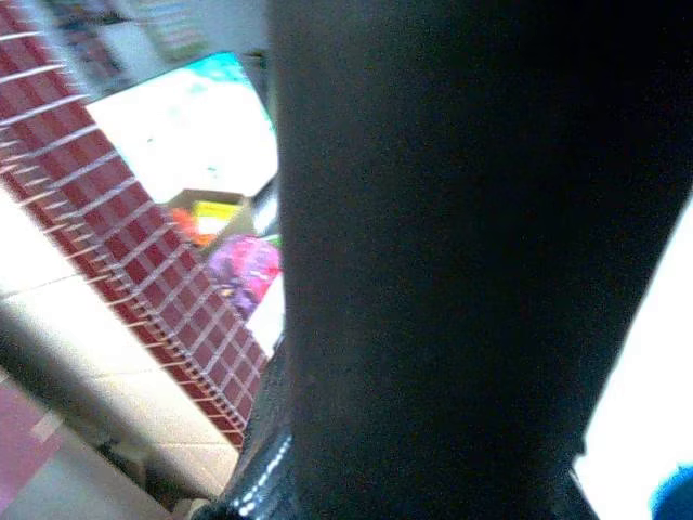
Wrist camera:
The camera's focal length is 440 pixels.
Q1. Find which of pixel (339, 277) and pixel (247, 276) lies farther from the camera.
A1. pixel (247, 276)

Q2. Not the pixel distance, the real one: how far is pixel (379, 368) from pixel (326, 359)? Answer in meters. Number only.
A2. 0.008

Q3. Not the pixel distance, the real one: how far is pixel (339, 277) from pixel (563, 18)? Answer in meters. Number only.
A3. 0.040

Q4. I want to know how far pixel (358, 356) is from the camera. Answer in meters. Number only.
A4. 0.063

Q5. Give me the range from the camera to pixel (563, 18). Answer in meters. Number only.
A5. 0.047

